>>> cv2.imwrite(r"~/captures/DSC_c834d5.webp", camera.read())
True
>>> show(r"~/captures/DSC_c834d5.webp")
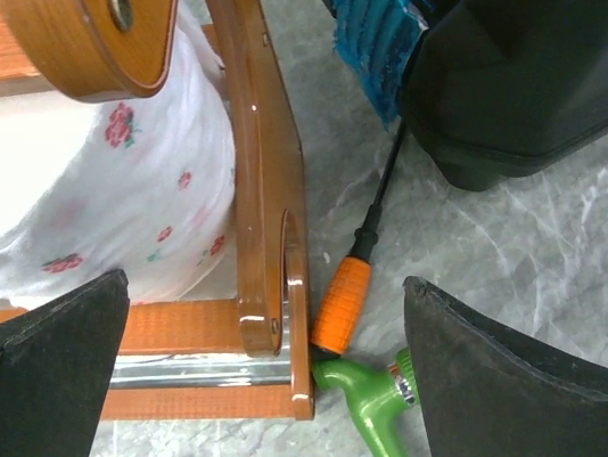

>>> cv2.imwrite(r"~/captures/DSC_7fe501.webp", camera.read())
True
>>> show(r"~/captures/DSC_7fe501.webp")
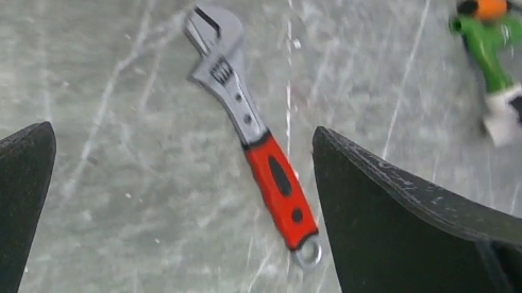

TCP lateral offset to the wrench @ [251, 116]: right: 49mm
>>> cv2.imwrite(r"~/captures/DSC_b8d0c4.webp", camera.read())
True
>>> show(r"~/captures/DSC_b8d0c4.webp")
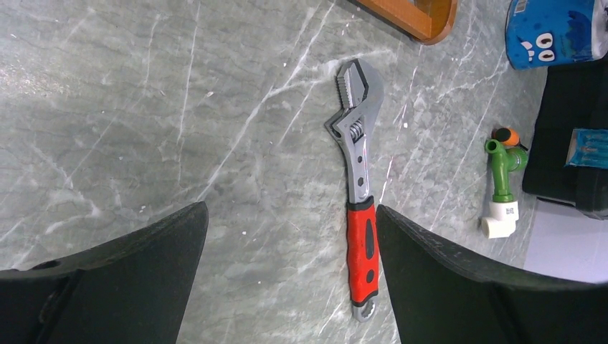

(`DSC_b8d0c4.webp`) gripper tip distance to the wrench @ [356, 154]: 139mm
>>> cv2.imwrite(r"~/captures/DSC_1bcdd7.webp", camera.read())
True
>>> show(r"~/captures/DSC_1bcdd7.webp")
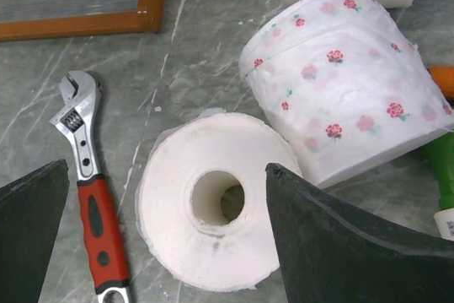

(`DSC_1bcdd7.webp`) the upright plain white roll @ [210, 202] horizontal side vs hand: right
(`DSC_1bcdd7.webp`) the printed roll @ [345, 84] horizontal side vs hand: right
